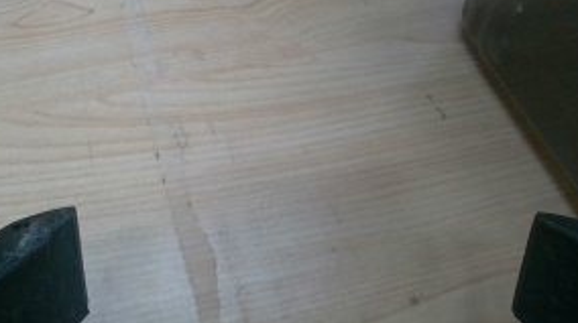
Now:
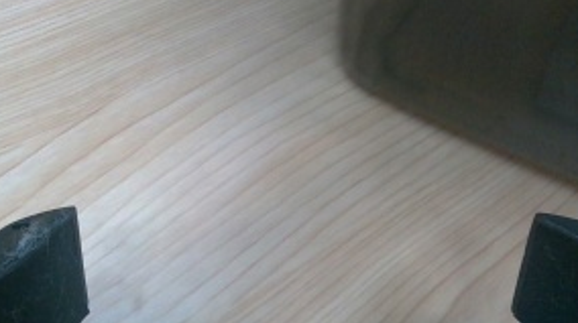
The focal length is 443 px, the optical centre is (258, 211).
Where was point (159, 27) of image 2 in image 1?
out of view
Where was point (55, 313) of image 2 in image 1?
on the gripper
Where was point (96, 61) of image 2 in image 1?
out of view
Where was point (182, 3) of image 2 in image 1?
out of view
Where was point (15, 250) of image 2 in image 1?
on the gripper
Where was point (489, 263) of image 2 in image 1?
out of view
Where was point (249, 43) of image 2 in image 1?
out of view
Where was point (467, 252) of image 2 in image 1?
out of view
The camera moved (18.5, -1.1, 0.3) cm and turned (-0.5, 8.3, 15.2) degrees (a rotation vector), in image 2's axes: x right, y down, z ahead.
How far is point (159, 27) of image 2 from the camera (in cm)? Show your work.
Same point in image 1: out of view, so can't triangulate
Depth ≈ 18.0 cm
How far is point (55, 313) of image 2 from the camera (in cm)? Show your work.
Same point in image 1: it moves with the camera, so can't triangulate
Depth ≈ 7.3 cm
